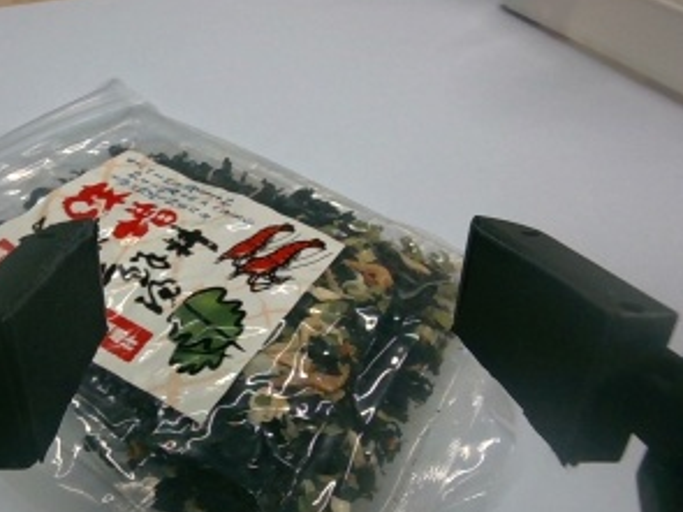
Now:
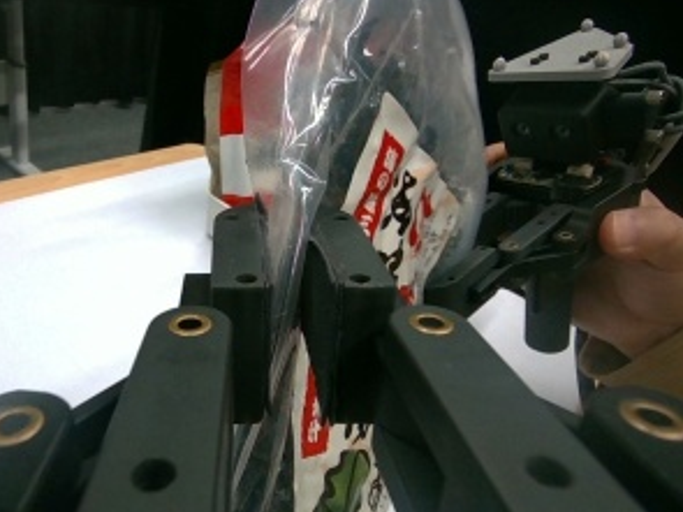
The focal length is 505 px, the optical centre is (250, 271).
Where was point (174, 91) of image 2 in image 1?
out of view
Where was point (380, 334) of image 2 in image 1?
on the gripper
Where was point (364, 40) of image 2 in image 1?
out of view
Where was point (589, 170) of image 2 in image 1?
out of view
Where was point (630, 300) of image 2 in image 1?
out of view
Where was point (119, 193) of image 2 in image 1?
out of view
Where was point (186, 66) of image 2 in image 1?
out of view
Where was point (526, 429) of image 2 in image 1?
on the gripper
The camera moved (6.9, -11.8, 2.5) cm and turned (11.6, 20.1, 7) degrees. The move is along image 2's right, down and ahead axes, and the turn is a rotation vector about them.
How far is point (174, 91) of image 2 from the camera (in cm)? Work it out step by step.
In image 1: out of view, so can't triangulate
Depth ≈ 159.2 cm
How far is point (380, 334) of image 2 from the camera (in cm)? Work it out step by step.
In image 1: it moves with the camera, so can't triangulate
Depth ≈ 8.3 cm
